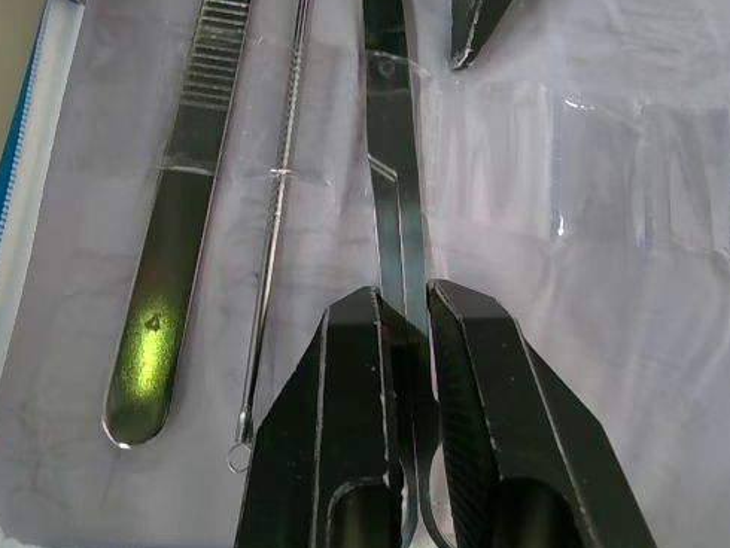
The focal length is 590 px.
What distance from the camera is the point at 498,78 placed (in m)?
0.127

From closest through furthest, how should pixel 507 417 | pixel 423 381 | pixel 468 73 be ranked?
pixel 507 417
pixel 423 381
pixel 468 73

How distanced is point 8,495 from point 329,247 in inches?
2.83

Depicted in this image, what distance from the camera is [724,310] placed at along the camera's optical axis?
0.428ft

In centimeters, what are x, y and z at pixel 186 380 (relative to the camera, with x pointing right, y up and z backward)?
(-3.4, -2.0, -10.9)

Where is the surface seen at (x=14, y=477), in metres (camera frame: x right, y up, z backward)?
(-0.061, -0.035, -0.098)

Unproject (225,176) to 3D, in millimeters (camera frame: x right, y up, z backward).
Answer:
(-28, 20, -115)

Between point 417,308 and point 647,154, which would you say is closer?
point 417,308

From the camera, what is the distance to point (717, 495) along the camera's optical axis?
124 millimetres

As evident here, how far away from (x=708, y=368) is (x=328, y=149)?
0.095m

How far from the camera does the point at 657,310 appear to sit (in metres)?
0.127

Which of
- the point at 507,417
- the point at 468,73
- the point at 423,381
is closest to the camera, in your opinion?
the point at 507,417

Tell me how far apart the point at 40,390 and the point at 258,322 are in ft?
0.134

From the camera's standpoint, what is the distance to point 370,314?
0.087 meters

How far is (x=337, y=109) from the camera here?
0.396 ft

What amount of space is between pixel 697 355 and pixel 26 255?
13.9 centimetres

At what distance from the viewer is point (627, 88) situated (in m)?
0.132

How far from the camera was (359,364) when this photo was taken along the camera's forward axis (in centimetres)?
7.3

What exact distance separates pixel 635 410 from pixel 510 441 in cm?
7.5

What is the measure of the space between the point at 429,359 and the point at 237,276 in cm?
4.0

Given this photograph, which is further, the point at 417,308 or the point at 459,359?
the point at 417,308

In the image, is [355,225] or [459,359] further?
[355,225]

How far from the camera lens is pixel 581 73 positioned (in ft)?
0.428
